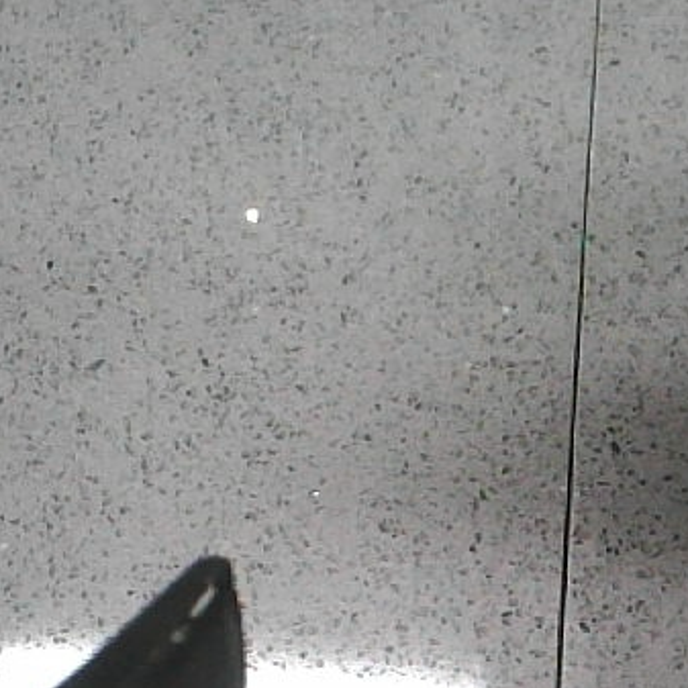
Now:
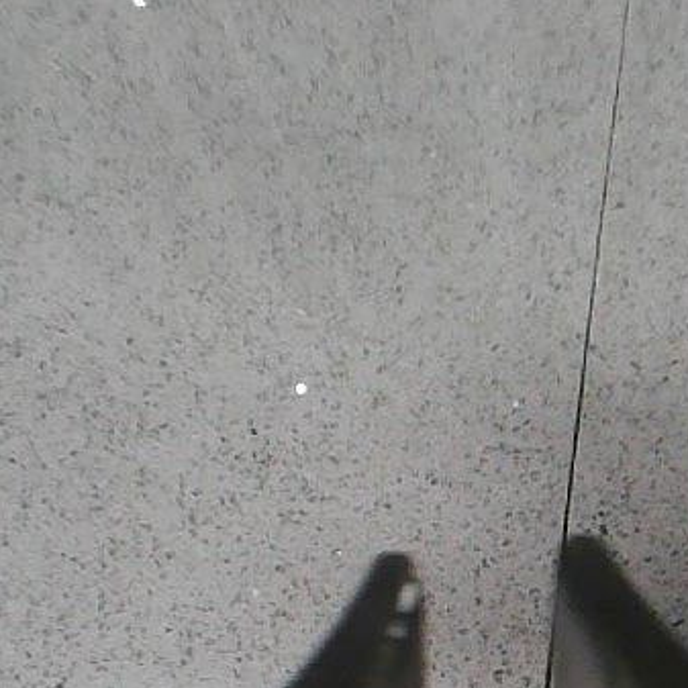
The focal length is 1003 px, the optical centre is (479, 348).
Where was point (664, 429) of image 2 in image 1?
[679, 329]
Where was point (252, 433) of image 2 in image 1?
[203, 366]
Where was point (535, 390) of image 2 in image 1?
[528, 294]
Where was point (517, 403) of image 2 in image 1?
[508, 309]
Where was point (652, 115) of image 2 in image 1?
out of view
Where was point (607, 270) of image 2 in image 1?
[603, 144]
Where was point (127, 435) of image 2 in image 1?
[59, 378]
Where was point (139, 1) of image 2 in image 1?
out of view
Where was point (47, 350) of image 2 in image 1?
out of view
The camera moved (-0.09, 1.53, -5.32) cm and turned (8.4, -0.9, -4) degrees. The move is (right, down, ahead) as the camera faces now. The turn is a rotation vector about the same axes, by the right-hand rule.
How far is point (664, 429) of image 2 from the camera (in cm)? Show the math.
Match in image 1: (679, 329)
Lens distortion: small
With the camera's turn undone = (679, 329) rotated by (-8.4, 0.9, 4) degrees = (693, 492)
Disparity in y = 492 − 429 = 63 px
Pixels from centre = 492 − 348 = 144 px
Depth = (focal length × move down − pixels from centre × move ahead) / disparity = (1003 × 1.53 − 144 × (-5.32)) / 63 = (1534.59 − (-766.08)) / 63 = 2300.67 / 63 = 36.5 cm
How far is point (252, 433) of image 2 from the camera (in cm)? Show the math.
Match in image 1: (203, 366)
Lens distortion: small
With the camera's turn undone = (203, 366) rotated by (-8.4, 0.9, 4) degrees = (211, 495)
Disparity in y = 495 − 433 = 62 px
Pixels from centre = 495 − 348 = 147 px
Depth = (focal length × move down − pixels from centre × move ahead) / disparity = (1003 × 1.53 − 147 × (-5.32)) / 62 = (1534.59 − (-782.04)) / 62 = 2316.63 / 62 = 37.4 cm
